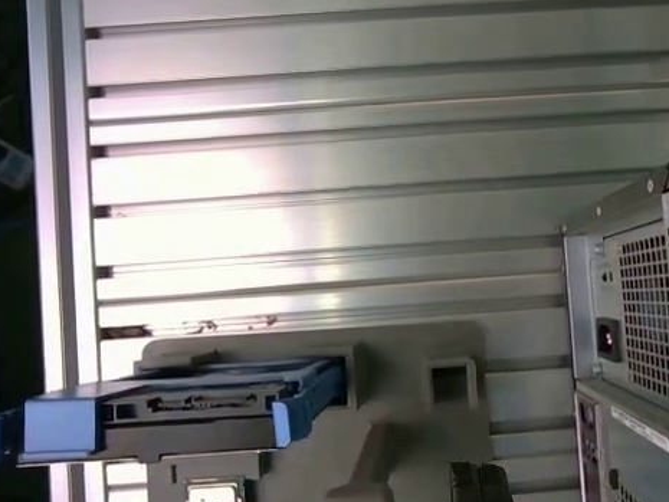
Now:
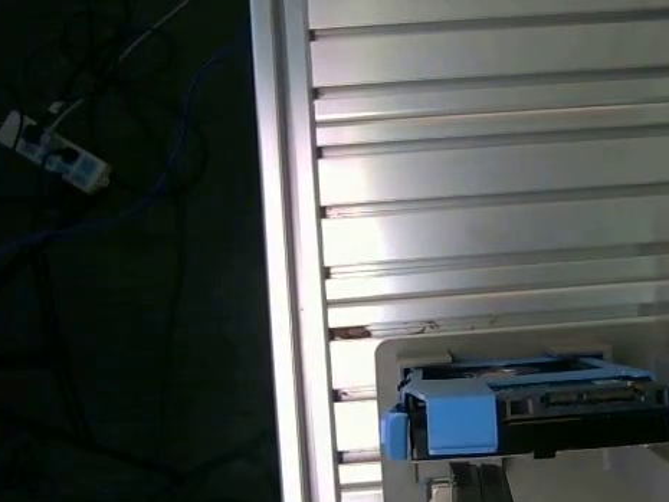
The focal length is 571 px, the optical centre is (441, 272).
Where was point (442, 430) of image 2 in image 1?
[39, 434]
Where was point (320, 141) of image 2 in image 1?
[94, 141]
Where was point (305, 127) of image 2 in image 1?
[80, 126]
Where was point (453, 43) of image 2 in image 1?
[231, 41]
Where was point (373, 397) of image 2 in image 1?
hidden
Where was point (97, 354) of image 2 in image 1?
[26, 350]
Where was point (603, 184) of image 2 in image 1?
[380, 183]
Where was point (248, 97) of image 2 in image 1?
hidden
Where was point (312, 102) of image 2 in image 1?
[87, 101]
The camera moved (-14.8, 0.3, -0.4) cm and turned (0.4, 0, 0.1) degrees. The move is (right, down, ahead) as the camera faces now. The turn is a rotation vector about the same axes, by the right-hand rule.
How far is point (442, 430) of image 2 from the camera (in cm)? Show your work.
Match in image 1: (39, 434)
Lens distortion: too large to triangulate
Estimated depth ≈ 21.1 cm
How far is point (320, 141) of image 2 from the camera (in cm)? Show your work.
Match in image 1: (94, 141)
Lens distortion: small
With the camera's turn undone = (94, 141) rotated by (-0.4, 0, -0.1) degrees = (94, 146)
Disparity in x = 94 - 320 = -226 px
Pixels from centre = 94 - 441 = -347 px
Depth = (focal length × move right - pixels from centre × move ahead) / disparity = (571 × (-14.8) - (-347) × (-0.4)) / (-226) = (-8450.8 - 138.8) / (-226) = -8589.6 / (-226) = 38.0 cm
